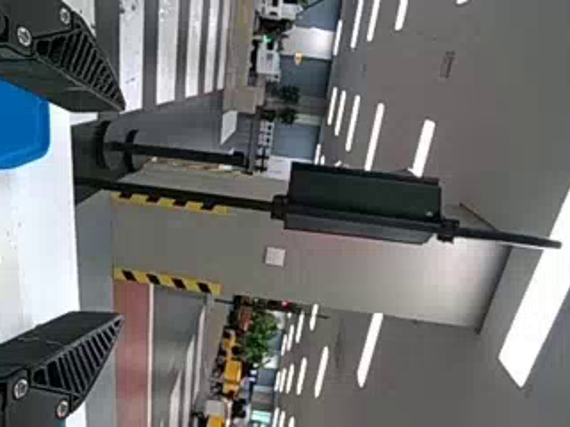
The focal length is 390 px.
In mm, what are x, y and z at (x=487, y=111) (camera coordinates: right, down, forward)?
(1635, -833, 3218)

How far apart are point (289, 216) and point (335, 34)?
41.609ft

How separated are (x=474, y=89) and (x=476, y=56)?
13.09 inches

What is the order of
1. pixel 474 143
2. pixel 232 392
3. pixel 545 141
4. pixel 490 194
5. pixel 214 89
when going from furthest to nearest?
pixel 232 392 → pixel 214 89 → pixel 474 143 → pixel 490 194 → pixel 545 141

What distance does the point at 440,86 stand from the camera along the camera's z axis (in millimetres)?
4265

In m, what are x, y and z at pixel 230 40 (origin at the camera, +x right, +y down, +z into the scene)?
(-0.911, -2.897, 6.346)

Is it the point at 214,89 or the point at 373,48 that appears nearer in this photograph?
the point at 214,89

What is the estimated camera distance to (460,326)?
10.101 ft

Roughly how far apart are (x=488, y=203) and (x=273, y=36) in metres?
8.060

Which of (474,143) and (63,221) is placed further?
(474,143)

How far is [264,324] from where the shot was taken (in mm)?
11553

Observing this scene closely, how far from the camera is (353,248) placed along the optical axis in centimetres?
265.3

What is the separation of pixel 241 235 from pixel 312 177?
3.200ft

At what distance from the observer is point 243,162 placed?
248.9cm

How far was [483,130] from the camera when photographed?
3229 mm

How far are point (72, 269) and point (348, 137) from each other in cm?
853.2

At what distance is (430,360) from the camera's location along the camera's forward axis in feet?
11.480

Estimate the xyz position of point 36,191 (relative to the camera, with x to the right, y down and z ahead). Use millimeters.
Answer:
(-375, -34, 555)

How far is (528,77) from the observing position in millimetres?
2742

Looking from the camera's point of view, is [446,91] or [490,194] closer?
[490,194]

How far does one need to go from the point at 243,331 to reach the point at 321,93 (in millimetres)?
8306

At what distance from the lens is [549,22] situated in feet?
8.616

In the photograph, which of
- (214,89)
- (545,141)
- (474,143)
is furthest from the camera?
(214,89)
